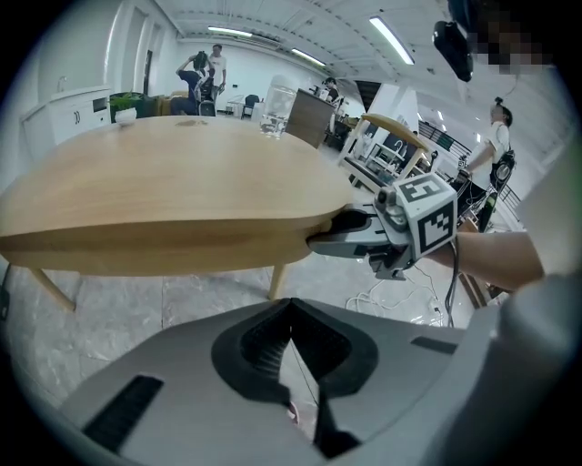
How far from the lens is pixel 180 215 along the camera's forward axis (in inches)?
2.83

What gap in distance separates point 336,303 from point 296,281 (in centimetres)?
20.6

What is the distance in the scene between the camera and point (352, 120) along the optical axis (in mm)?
3582

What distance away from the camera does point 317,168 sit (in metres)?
0.21

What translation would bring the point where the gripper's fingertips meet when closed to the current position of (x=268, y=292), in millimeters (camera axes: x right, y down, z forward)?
(-94, 173, 377)

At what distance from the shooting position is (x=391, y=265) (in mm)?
147

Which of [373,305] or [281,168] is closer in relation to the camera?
[281,168]

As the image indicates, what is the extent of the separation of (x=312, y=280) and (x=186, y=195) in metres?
0.58

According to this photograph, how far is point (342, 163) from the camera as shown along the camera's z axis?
714 millimetres

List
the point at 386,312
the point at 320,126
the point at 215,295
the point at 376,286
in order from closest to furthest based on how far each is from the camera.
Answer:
the point at 215,295
the point at 386,312
the point at 376,286
the point at 320,126

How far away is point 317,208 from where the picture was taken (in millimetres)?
125

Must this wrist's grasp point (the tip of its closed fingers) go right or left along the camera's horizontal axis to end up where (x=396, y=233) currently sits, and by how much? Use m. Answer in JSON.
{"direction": "right", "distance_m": 0.111}

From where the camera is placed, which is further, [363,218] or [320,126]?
[320,126]

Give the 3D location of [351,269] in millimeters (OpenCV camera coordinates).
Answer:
(328, 206, 703)

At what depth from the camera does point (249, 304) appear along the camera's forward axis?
1.433 feet

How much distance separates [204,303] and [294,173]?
0.48 metres

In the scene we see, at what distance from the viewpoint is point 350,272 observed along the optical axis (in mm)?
688

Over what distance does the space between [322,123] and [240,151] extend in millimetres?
1439

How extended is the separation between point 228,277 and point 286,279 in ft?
0.75

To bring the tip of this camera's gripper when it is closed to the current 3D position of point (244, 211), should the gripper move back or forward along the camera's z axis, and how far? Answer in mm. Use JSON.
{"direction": "back", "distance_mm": 18}

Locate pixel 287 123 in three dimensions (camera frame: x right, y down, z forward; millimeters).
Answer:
(-34, -988, 1049)

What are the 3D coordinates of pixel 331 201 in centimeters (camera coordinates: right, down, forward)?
(4.4, -3.4, 14.5)

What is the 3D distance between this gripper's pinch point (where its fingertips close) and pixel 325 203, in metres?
0.09

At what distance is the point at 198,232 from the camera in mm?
82

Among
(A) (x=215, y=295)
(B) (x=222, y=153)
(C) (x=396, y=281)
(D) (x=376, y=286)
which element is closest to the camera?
(B) (x=222, y=153)

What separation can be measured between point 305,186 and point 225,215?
3.76 inches

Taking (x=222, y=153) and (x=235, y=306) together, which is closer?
(x=222, y=153)
